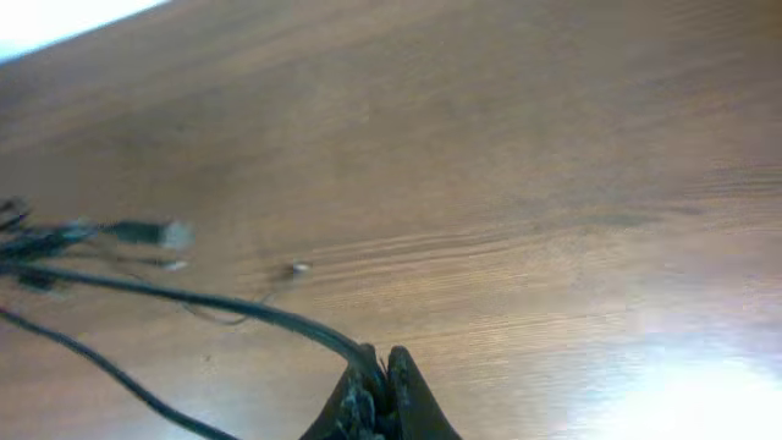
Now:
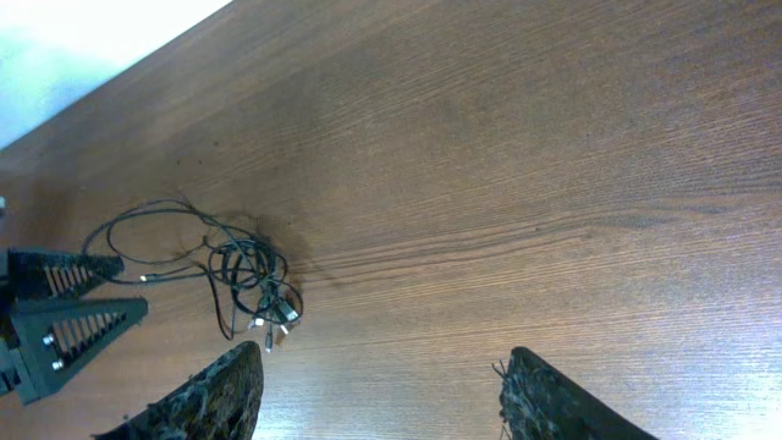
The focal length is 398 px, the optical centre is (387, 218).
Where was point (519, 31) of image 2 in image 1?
[520, 44]
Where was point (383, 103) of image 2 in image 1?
[381, 98]
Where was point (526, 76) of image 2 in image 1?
[525, 84]
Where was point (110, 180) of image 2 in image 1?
[32, 162]
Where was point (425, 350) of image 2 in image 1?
[418, 351]
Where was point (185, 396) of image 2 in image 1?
on the gripper
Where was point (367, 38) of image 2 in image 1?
[367, 36]
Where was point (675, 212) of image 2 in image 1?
[661, 212]
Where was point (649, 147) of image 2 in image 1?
[637, 153]
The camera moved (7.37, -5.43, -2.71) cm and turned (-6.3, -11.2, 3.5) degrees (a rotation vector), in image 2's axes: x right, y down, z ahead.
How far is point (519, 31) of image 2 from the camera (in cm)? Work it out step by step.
In image 1: (520, 44)
Lens distortion: small
Corrected for the turn = (520, 44) rotated by (6.3, 11.2, -3.5) degrees = (611, -42)
Disparity in x = 611 - 519 = 92 px
Pixels from centre = 611 - 387 = 224 px
Depth = (focal length × move right - pixels from centre × move ahead) / disparity = (398 × 7.37 - 224 × (-2.71)) / 92 = (2933.26 - (-607.04)) / 92 = 3540.3 / 92 = 38.5 cm
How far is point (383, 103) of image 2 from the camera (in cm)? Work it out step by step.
In image 1: (381, 98)
Lens distortion: small
Corrected for the turn = (381, 98) rotated by (6.3, 11.2, -3.5) degrees = (452, 44)
Disparity in x = 452 - 383 = 69 px
Pixels from centre = 452 - 387 = 65 px
Depth = (focal length × move right - pixels from centre × move ahead) / disparity = (398 × 7.37 - 65 × (-2.71)) / 69 = (2933.26 - (-176.15)) / 69 = 3109.41 / 69 = 45.1 cm
